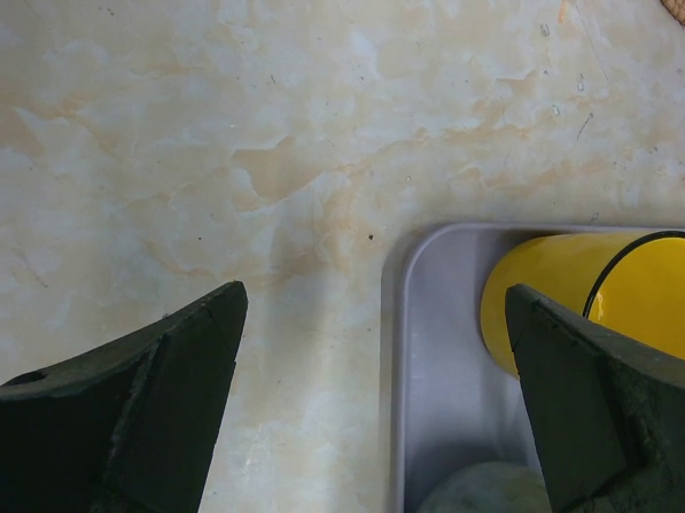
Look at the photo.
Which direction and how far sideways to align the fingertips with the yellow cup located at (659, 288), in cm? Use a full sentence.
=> The side-to-side move that centers the gripper on the yellow cup located at (659, 288) is 13.7 centimeters to the right.
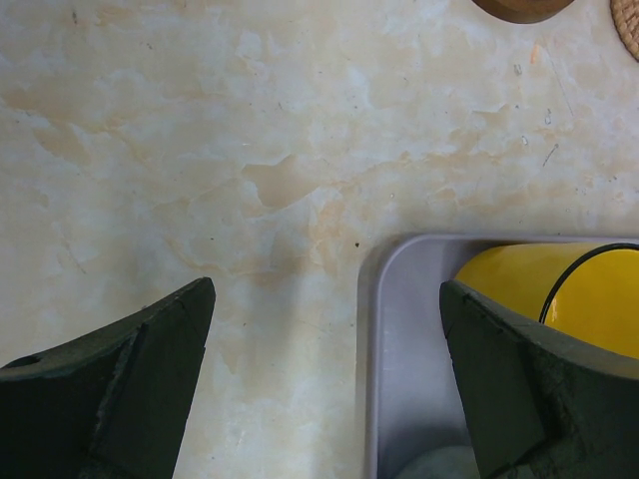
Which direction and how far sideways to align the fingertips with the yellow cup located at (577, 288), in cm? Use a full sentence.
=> The side-to-side move that centers the gripper on the yellow cup located at (577, 288) is 14.9 centimeters to the right.
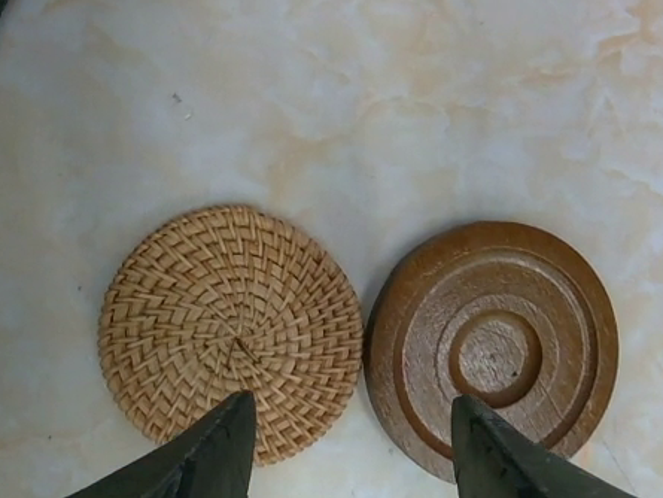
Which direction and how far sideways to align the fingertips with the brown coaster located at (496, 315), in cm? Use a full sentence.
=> The side-to-side move that centers the gripper on the brown coaster located at (496, 315) is 5.8 centimeters to the right.
